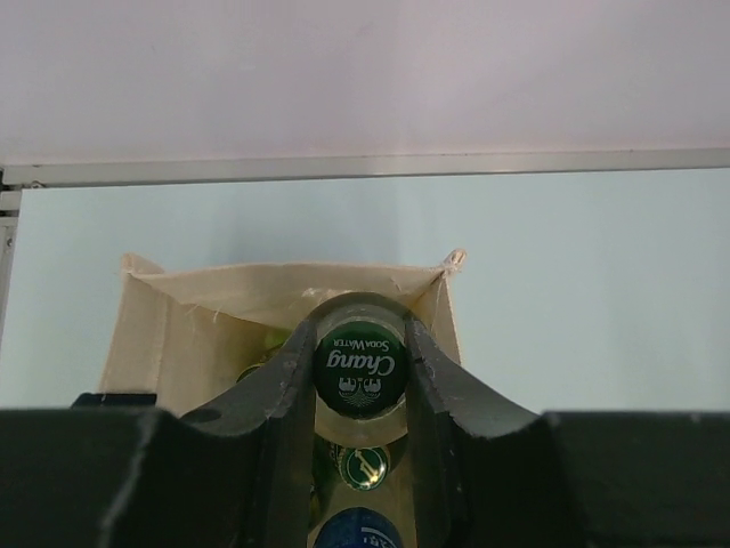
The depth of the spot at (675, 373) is 424 millimeters.
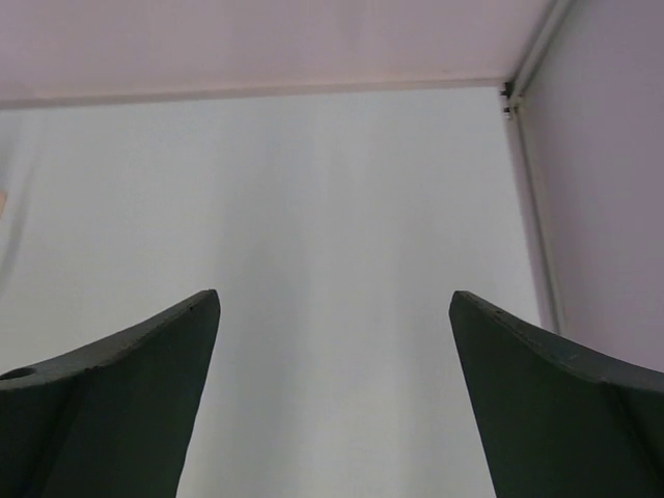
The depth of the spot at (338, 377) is 459 millimeters.
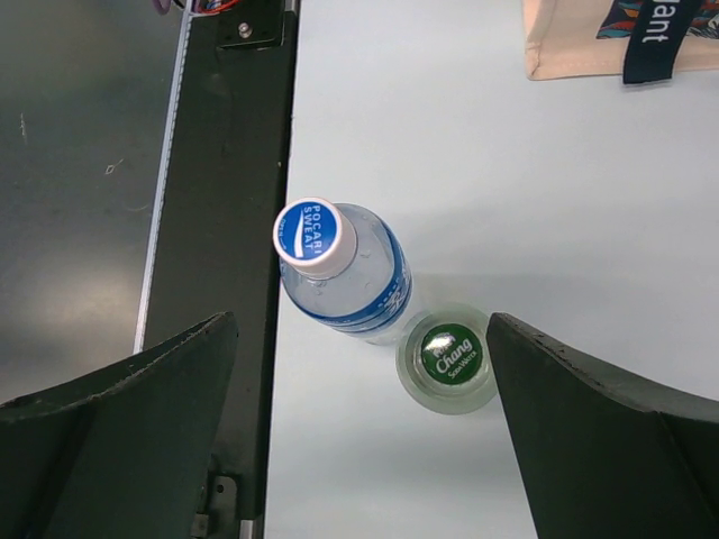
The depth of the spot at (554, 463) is 99 millimeters.
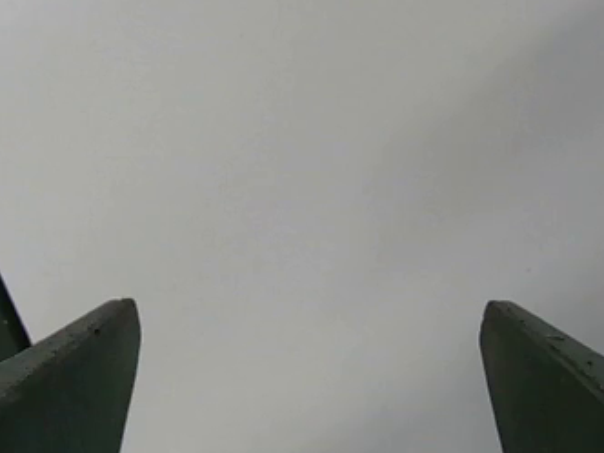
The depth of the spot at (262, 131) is 375 millimeters.
